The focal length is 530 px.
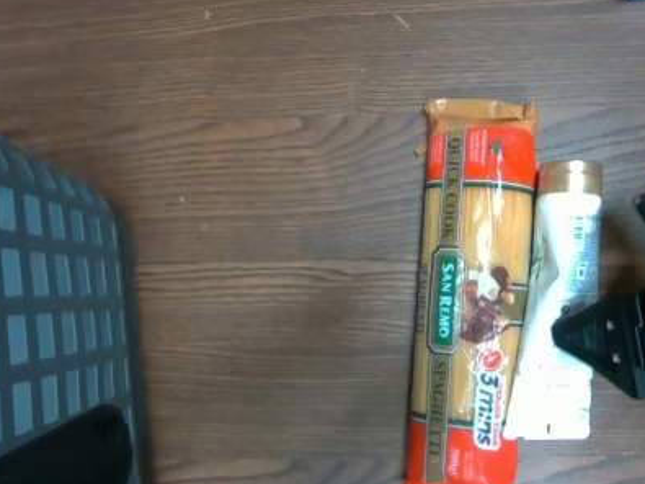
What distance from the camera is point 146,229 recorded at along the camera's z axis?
0.484 m

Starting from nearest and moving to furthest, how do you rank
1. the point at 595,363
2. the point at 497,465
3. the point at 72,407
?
the point at 595,363
the point at 72,407
the point at 497,465

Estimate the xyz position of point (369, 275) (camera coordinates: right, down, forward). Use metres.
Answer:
(0.040, 0.028, 0.440)

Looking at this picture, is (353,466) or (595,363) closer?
(595,363)

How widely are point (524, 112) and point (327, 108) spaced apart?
166mm

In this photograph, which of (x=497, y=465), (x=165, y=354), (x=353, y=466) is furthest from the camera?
(x=165, y=354)

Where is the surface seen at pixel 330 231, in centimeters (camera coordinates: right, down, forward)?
(0.8, -0.9, 45.0)

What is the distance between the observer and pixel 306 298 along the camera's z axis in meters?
0.449

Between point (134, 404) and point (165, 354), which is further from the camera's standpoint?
point (165, 354)

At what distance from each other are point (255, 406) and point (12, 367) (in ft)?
0.649

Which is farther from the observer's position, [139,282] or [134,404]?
[139,282]

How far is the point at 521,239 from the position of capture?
1.267 ft

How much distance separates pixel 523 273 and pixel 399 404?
0.146m

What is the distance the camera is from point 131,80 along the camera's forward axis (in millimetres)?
499

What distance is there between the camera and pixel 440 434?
1.251ft

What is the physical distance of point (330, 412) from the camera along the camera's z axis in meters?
0.437

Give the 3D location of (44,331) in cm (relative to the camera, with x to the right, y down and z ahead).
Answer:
(-15.9, 5.2, 33.2)

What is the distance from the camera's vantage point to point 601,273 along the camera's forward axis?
0.401 m

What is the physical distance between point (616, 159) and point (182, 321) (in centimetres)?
38.8

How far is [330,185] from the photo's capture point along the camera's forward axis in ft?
1.489

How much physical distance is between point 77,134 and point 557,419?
0.472 m

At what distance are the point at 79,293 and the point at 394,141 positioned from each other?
0.260 meters

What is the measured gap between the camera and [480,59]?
43.7 centimetres
